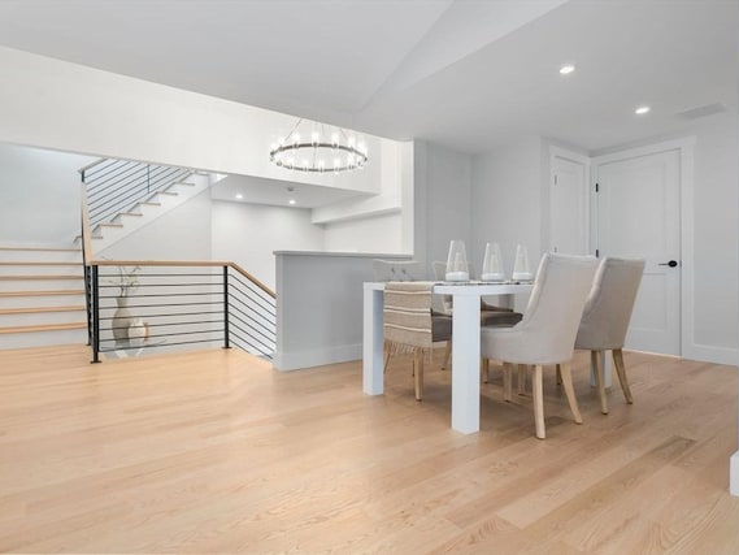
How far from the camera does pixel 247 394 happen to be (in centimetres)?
260

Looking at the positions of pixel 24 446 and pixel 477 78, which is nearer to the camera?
pixel 24 446

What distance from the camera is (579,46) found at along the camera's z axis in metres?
2.45

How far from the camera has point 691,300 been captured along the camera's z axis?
390 centimetres

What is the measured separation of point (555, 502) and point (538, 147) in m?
3.53

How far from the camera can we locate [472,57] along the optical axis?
8.45 feet

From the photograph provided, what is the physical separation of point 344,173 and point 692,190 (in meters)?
4.26

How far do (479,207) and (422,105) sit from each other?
64.2 inches

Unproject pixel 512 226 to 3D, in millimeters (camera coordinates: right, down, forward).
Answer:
(1503, -537, 4318)

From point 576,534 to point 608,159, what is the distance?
4.31 meters

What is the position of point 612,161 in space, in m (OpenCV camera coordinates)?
(2.61, -1.25, 4.46)

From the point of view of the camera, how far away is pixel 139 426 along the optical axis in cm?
202

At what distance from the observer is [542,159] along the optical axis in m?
4.07

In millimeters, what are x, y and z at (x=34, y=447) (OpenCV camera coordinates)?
(-1513, 767, 1744)

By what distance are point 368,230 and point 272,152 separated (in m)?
3.42

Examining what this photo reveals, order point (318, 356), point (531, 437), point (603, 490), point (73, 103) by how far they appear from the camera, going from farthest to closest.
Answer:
1. point (73, 103)
2. point (318, 356)
3. point (531, 437)
4. point (603, 490)

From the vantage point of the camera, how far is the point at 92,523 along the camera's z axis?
1.22 metres

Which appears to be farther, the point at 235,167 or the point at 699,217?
the point at 235,167

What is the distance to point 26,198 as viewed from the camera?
17.7ft

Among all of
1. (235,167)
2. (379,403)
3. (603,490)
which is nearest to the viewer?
(603,490)

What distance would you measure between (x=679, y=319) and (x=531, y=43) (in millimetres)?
3095

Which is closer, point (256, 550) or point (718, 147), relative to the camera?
point (256, 550)

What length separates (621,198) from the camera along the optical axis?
4399 millimetres
